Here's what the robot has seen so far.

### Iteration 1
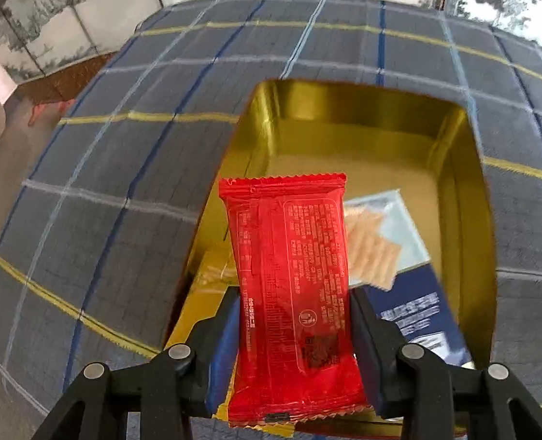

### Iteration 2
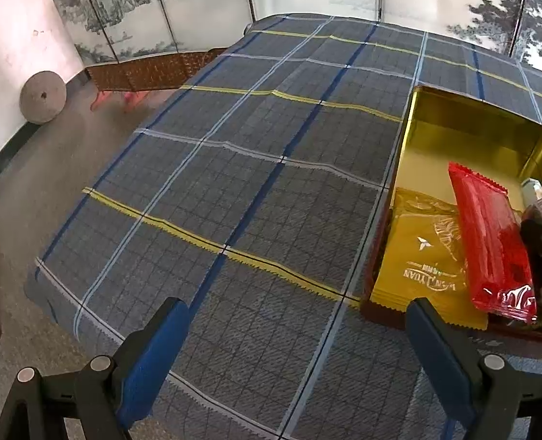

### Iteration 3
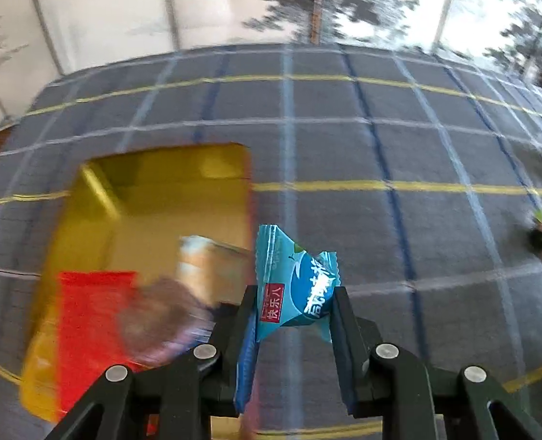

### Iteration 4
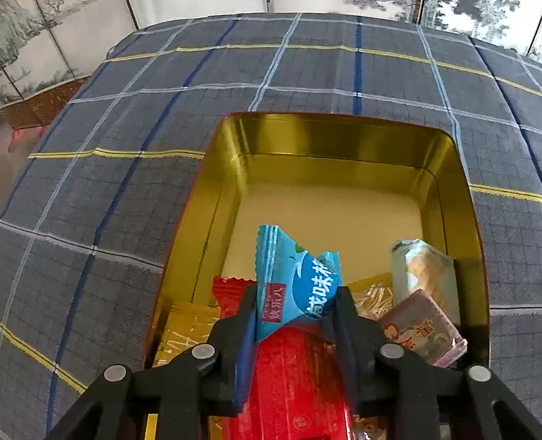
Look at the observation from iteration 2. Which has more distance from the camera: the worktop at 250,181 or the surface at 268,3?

the surface at 268,3

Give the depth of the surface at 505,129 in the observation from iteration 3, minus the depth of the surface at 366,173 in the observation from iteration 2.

8.7cm

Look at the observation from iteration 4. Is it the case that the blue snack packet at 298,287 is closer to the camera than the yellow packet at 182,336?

yep

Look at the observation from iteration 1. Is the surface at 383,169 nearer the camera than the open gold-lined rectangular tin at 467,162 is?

nope

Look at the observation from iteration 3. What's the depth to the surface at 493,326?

19.5cm

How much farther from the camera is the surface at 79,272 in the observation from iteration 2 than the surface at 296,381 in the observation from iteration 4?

14.3cm

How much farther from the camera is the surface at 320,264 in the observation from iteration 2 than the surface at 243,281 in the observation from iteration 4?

8.9cm

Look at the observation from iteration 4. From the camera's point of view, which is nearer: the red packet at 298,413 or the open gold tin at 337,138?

the red packet

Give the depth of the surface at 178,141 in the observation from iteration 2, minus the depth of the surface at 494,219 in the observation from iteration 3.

8.2cm

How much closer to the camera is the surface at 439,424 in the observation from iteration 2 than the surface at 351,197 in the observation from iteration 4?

8.6cm

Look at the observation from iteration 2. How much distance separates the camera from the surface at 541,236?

12.9cm

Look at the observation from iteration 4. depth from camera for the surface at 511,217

19.5cm

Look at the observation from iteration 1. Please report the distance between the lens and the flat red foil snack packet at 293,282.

11.4cm

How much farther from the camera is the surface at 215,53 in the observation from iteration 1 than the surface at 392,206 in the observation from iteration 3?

7.8cm

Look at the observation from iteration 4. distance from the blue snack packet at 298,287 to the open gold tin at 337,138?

14.7cm

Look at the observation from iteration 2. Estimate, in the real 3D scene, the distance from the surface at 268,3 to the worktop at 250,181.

103.3cm

